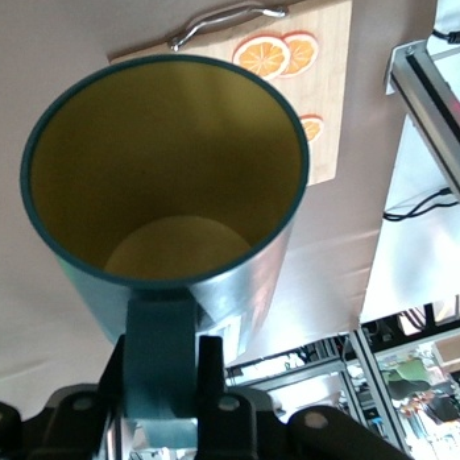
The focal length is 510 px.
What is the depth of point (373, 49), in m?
0.566
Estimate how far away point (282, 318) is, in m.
1.350
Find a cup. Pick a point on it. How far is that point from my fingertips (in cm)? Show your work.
Where the fingertips would meet: pixel (168, 383), depth ≈ 16.4 cm
Cup: pixel (164, 186), depth ≈ 20.6 cm
Ahead = object depth − fingertip depth = 20.6 − 16.4 = 4.2 cm
Right of the fingertips ≈ -0.4 cm
Down from the fingertips ≈ -6.4 cm
Distance = √(ahead² + right² + down²) = √(4.2² + (-0.4)² + (-6.4)²) = 7.7 cm
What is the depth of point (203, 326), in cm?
14.5
